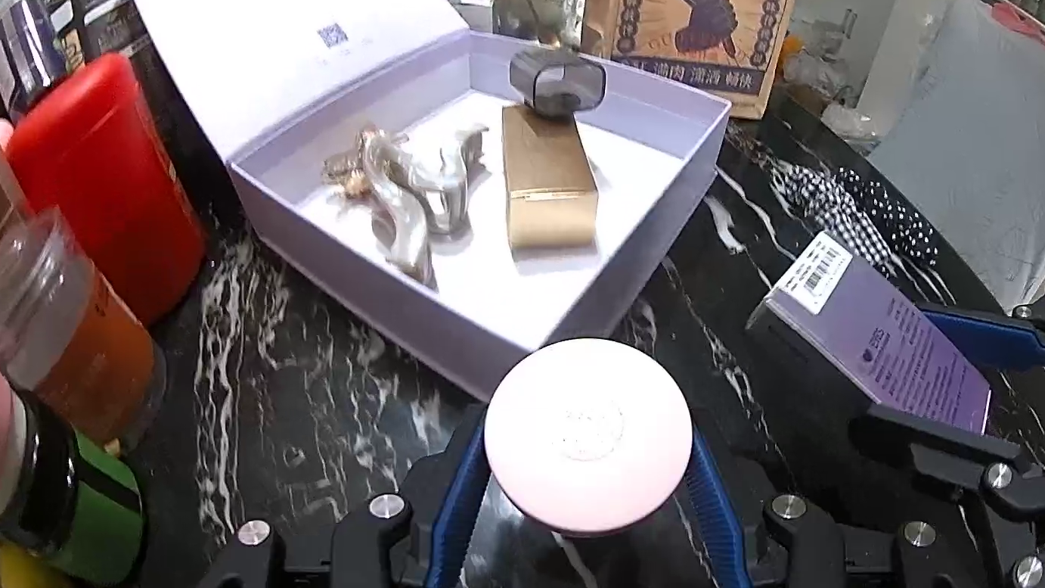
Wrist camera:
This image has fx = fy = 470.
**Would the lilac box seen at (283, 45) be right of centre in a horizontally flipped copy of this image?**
yes

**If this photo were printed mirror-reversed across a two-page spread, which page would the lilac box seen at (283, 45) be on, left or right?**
right

